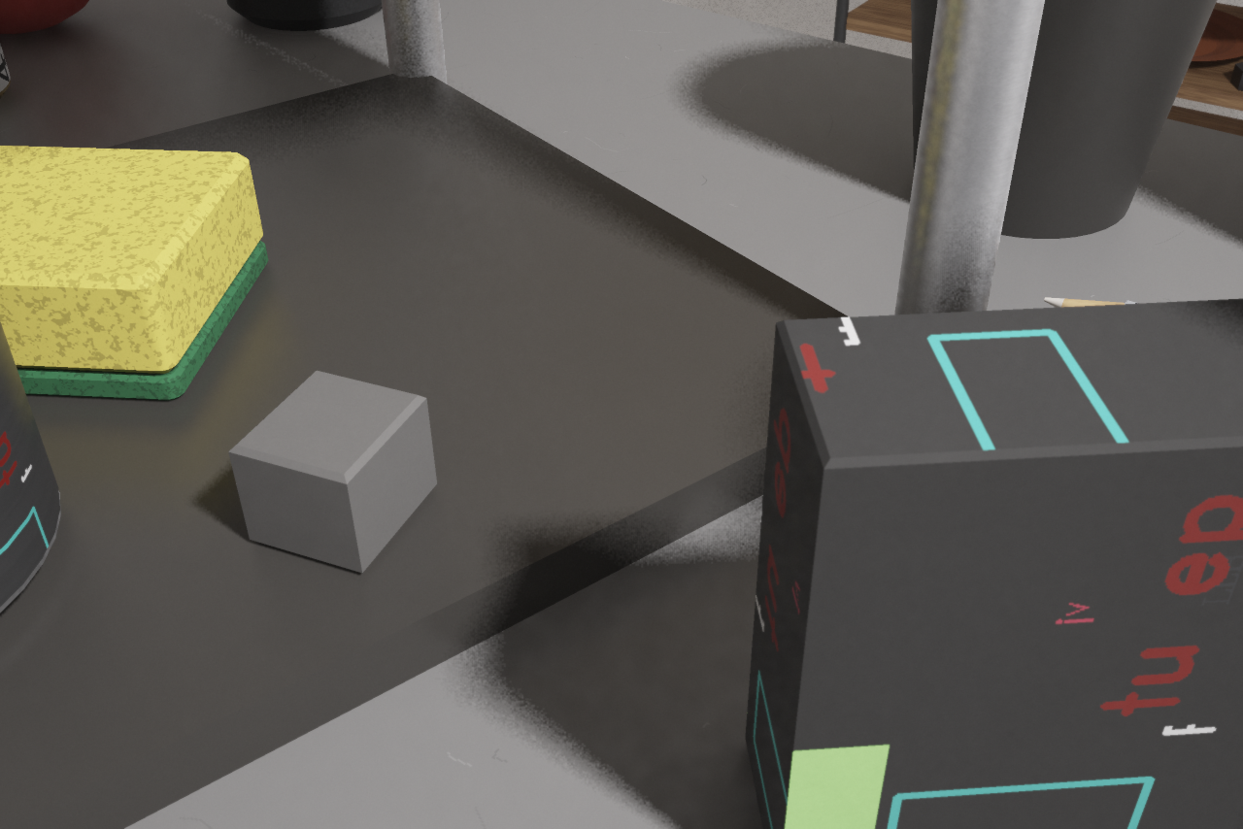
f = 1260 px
**Who's closer to the camera, point (808, 10) or the block near (335, 469)?**
Weighing point (808, 10) against the block near (335, 469) for camera distance, the nearer is the block near (335, 469).

**Who's closer to the camera, point (298, 149) or point (1086, 612)?**
Weighing point (298, 149) against point (1086, 612) for camera distance, the nearer is point (1086, 612).

**Who's closer to the camera, point (1226, 663) or point (502, 385)?**
Weighing point (1226, 663) against point (502, 385) for camera distance, the nearer is point (1226, 663).

**Who's closer to the camera, point (831, 779) or point (912, 413)?**
Weighing point (831, 779) against point (912, 413) for camera distance, the nearer is point (912, 413).

**Point (298, 149) and the block near (335, 469): distance? No need to be exact.**
The vector from point (298, 149) to the block near (335, 469) has a length of 18 cm.

